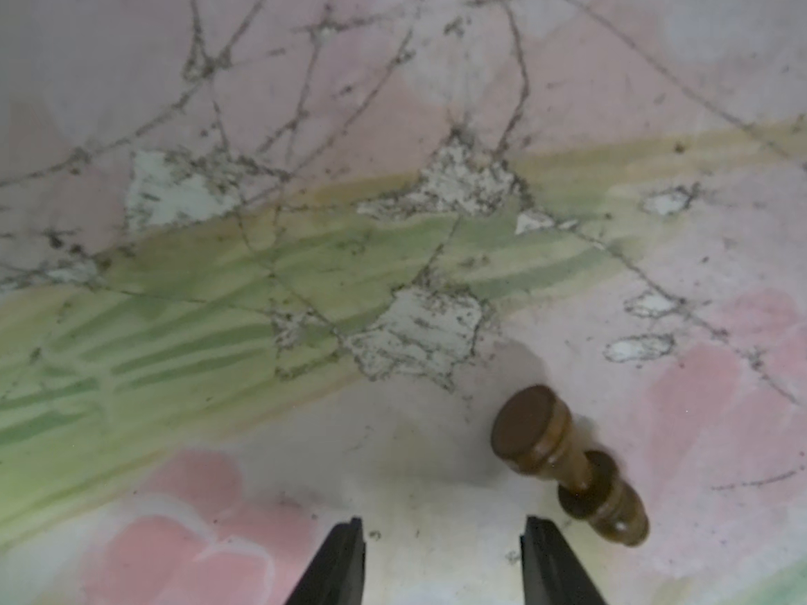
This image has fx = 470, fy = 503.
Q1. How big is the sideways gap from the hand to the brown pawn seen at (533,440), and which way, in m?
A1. right 0.02 m

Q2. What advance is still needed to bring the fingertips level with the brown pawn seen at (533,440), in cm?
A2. 1 cm

